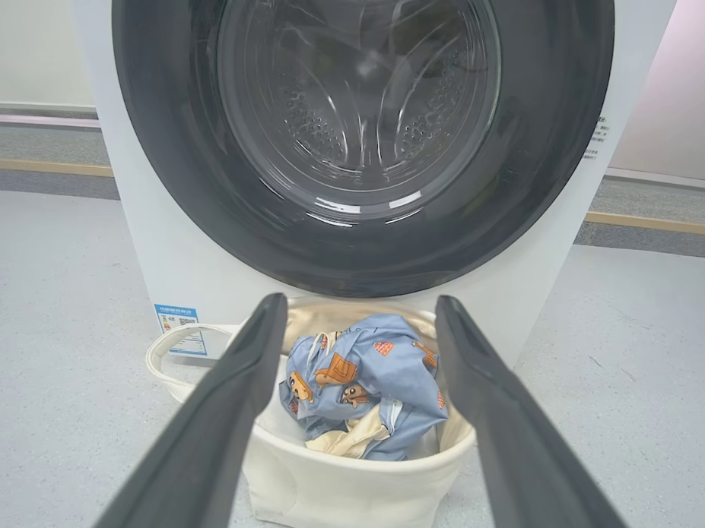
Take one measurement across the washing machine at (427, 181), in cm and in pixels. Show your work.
Real size ≈ 60.6 cm
Opposite edges: (116, 181), (599, 181)
Size in pixels = 599 - 116 = 483 px
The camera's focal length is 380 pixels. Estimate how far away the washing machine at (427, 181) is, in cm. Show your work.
Depth = focal length × real size / size in pixels = 380 × 60.6 / 483 = 47.7 cm
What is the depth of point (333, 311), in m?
0.566
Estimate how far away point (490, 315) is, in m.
0.584
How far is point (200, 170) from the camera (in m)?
0.430
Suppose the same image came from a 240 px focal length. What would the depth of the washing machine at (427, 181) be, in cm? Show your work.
Depth = focal length × real size / size in pixels = 240 × 60.6 / 483 = 30.1 cm
